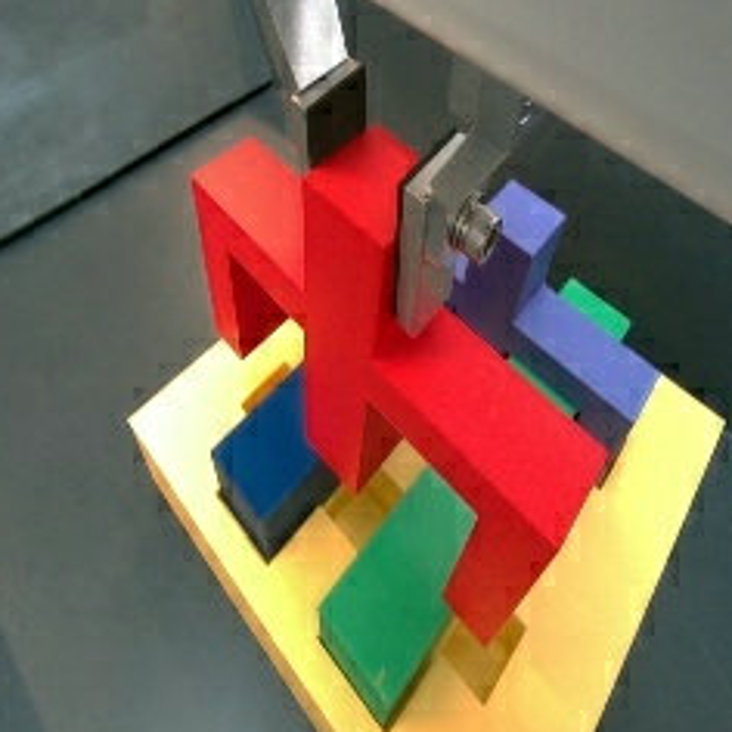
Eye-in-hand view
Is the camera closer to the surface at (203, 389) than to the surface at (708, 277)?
yes

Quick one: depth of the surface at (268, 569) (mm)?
The surface at (268, 569) sits 218 millimetres from the camera.

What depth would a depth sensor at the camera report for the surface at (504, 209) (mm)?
The estimated depth of the surface at (504, 209) from the camera is 230 millimetres.

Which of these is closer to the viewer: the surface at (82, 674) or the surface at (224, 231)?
Between the surface at (82, 674) and the surface at (224, 231), the one that comes first in depth is the surface at (224, 231).

